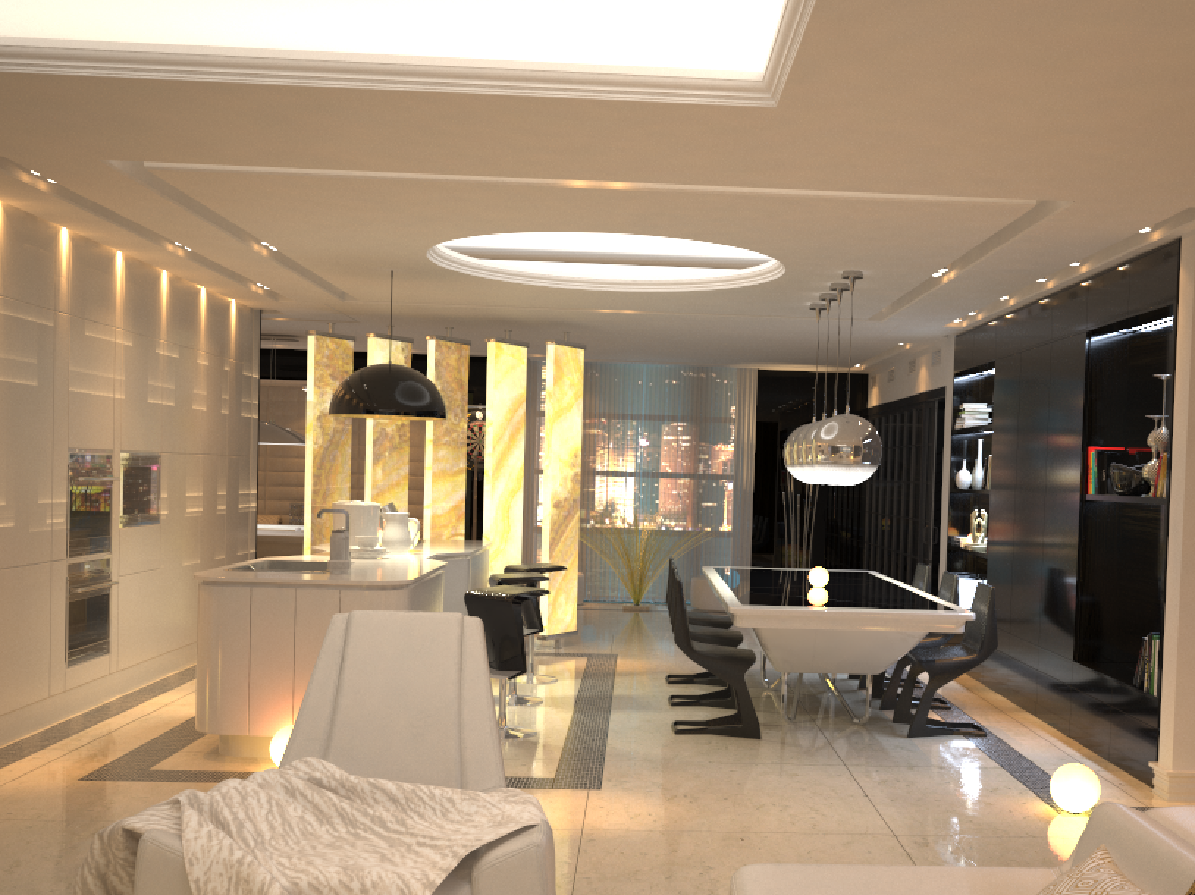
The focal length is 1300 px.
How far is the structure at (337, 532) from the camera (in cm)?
681.8
